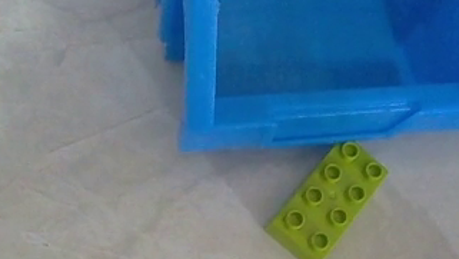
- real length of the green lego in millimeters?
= 65
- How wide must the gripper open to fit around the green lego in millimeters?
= 31
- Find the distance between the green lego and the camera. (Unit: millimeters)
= 283
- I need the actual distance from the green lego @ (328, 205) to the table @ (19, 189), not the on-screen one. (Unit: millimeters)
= 152
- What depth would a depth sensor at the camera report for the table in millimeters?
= 272
